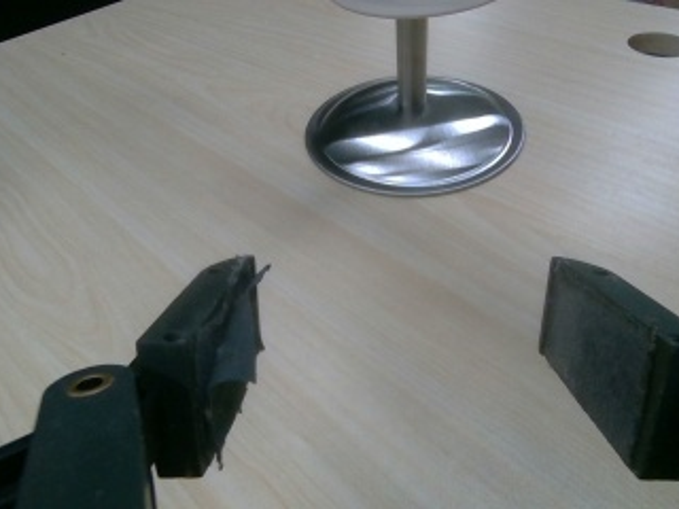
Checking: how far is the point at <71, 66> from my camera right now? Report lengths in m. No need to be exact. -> It's 0.46 m away.
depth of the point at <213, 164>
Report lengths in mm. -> 321 mm or so.
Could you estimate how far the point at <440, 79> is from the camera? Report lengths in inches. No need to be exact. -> About 14 in.
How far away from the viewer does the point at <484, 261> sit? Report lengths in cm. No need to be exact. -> Roughly 24 cm.
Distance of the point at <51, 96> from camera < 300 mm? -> No.
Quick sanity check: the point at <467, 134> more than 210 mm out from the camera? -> Yes.
